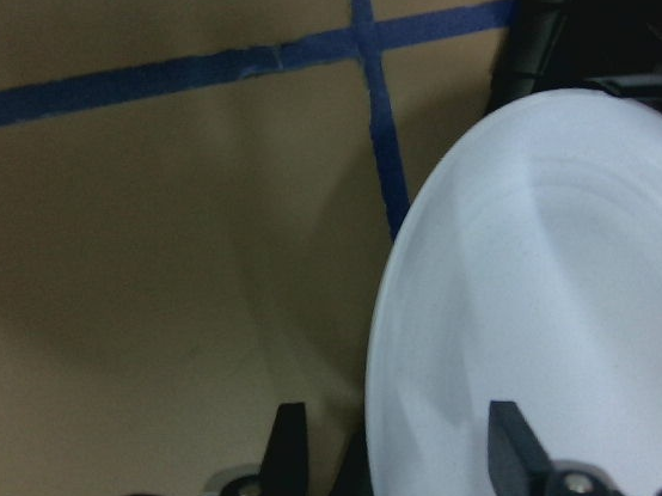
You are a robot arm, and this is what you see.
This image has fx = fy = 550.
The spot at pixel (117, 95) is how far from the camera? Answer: The spot at pixel (117, 95) sits about 16.9 centimeters away.
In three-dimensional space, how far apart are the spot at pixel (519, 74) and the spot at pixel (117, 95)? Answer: I'd say 13.4 centimeters.
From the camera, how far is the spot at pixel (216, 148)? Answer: About 18.0 centimeters from the camera.
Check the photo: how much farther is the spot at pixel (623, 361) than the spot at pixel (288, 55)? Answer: Close to 2.8 centimeters.
